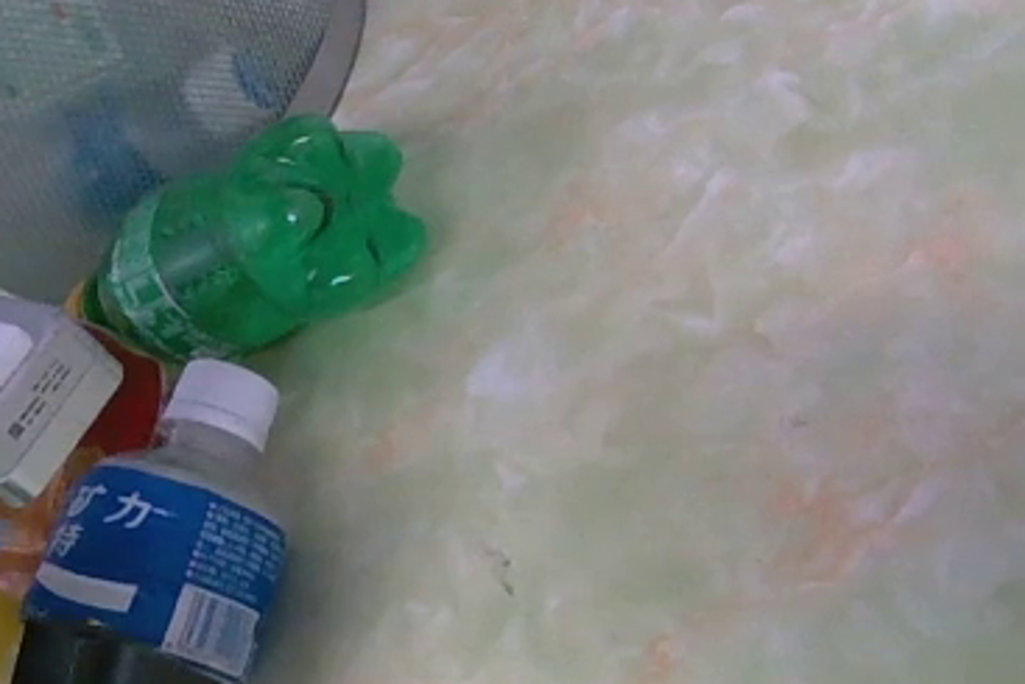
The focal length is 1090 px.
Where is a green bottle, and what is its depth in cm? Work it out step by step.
Location: (252, 241)
Opposite edges: (219, 171), (288, 333)
Size in pixels = √((288 - 219)² + (333 - 171)²) = 176 px
Physical size ≈ 5.6 cm
Depth = focal length · physical size / size in pixels = 1090 · 5.6 / 176 = 34.7 cm
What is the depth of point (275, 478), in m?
0.358
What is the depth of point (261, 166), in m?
0.324
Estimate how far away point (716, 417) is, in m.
0.272
